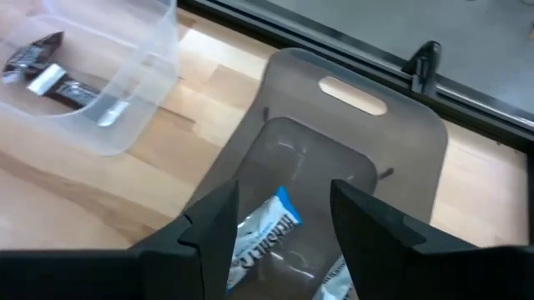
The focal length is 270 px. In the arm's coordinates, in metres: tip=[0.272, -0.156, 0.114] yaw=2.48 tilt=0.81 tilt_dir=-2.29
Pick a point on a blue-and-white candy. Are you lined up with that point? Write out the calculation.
Blue-and-white candy: at (263, 229)
Going straight down, the gripper lands at: (272, 233)
Offset right in the image ≈ -0.007 m
Offset up in the image ≈ 0.002 m
Image right, in the arm's axes = (cos(yaw), sin(yaw)) = (cos(2.48), sin(2.48)) = (-0.789, 0.614)
Image up, in the arm's axes = (-sin(yaw), cos(yaw)) = (-0.614, -0.789)
Move = offset right * image right + offset up * image up = -0.007 * (-0.789, 0.614) + 0.002 * (-0.614, -0.789) = (0.004, -0.006) m
New position = tip + move = (0.272, -0.156) + (0.004, -0.006) = (0.276, -0.162) m
Distance to move = sqrt(0.004^2 + (-0.006)^2) = 0.007 m
Lined up (within 0.02 m)? 0.007 < 0.02, so yes
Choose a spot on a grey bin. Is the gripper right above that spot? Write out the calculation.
Grey bin: at (355, 142)
Going straight down, the gripper lands at: (272, 233)
Offset right in the image ≈ 0.080 m
Offset up in the image ≈ 0.085 m
Image right, in the arm's axes = (cos(yaw), sin(yaw)) = (cos(2.48), sin(2.48)) = (-0.789, 0.614)
Image up, in the arm's axes = (-sin(yaw), cos(yaw)) = (-0.614, -0.789)
Move = offset right * image right + offset up * image up = 0.080 * (-0.789, 0.614) + 0.085 * (-0.614, -0.789) = (-0.115, -0.018) m
New position = tip + move = (0.272, -0.156) + (-0.115, -0.018) = (0.157, -0.174) m
Distance to move = sqrt((-0.115)^2 + (-0.018)^2) = 0.116 m
Lined up (within 0.02 m)? 0.116 >= 0.02, so no
